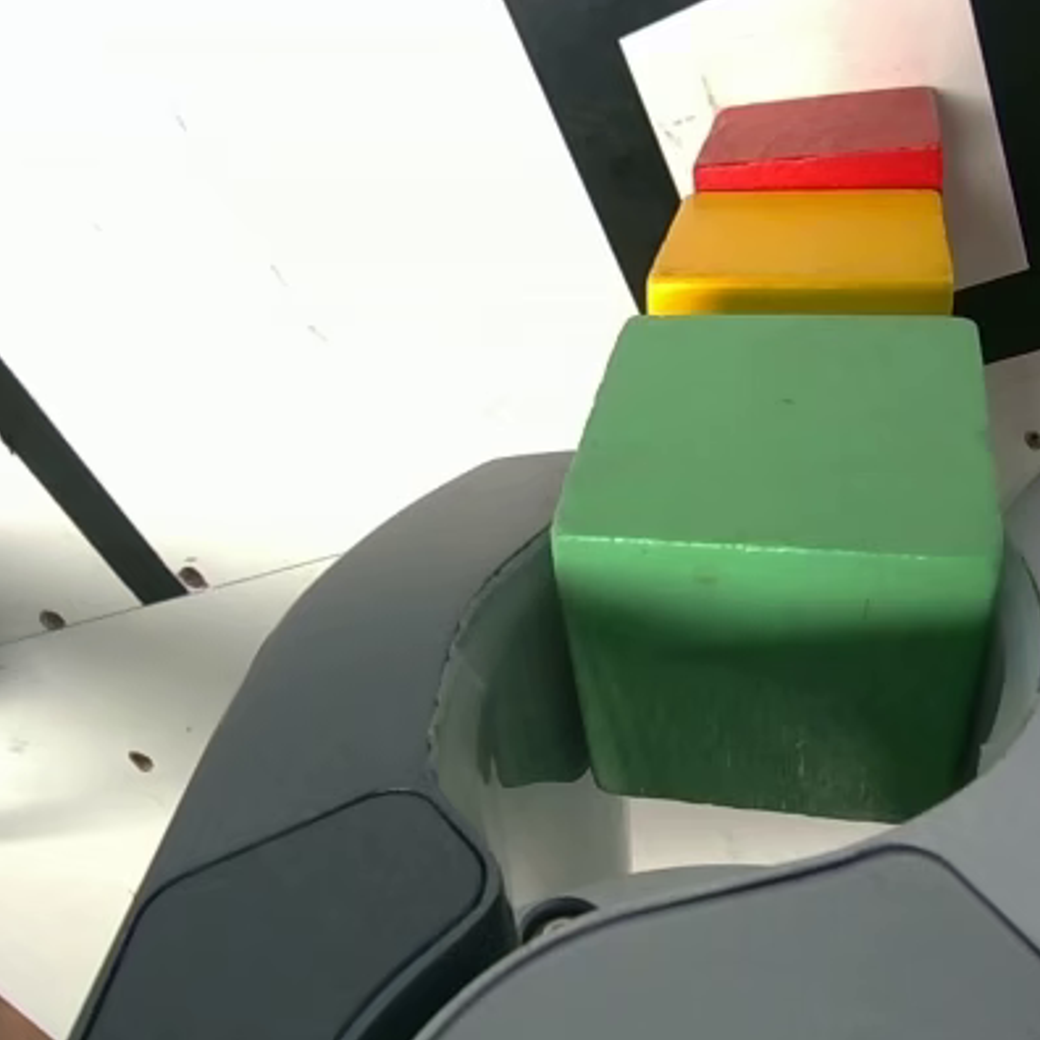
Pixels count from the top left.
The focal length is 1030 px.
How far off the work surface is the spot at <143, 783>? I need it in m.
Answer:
It's 0.000 m up.
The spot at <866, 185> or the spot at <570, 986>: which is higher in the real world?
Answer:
It's the spot at <570, 986>.
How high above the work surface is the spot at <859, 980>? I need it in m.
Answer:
Its height is 0.179 m.
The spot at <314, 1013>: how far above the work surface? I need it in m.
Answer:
Its height is 0.184 m.
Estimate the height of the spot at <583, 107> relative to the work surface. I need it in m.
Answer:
It's 0.000 m up.
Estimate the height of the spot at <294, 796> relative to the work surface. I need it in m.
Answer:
Its height is 0.168 m.
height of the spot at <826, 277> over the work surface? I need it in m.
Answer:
It's 0.077 m up.
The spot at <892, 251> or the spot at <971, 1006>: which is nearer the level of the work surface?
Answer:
It's the spot at <892, 251>.
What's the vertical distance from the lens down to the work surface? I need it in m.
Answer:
The camera is at 0.212 m.
